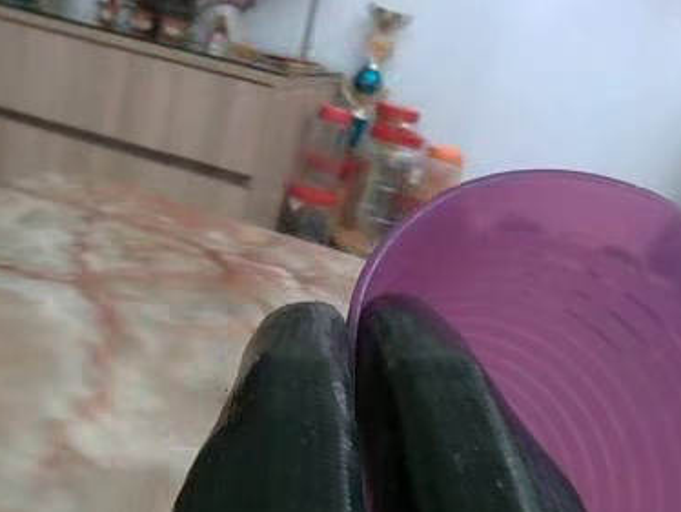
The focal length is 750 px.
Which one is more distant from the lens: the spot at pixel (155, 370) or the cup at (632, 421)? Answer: Checking the spot at pixel (155, 370) against the cup at (632, 421), the farther from the camera turns out to be the spot at pixel (155, 370).
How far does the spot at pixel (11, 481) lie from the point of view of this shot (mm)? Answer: Relative to the camera, the spot at pixel (11, 481) sits at a depth of 373 millimeters.
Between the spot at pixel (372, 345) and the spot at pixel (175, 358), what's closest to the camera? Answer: Measured from the camera, the closer of the spot at pixel (372, 345) and the spot at pixel (175, 358) is the spot at pixel (372, 345).
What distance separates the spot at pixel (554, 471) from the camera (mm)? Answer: The z-distance from the camera to the spot at pixel (554, 471) is 68 millimeters.
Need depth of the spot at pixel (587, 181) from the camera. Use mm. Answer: The camera depth at the spot at pixel (587, 181) is 121 millimeters.
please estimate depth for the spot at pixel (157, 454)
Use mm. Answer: The camera sees the spot at pixel (157, 454) at a depth of 432 millimeters.
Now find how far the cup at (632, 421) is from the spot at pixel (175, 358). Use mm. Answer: The spot at pixel (175, 358) and the cup at (632, 421) are 461 millimeters apart.
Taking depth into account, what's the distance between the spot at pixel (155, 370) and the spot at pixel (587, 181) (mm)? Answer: The Euclidean distance from the spot at pixel (155, 370) to the spot at pixel (587, 181) measures 449 millimeters.
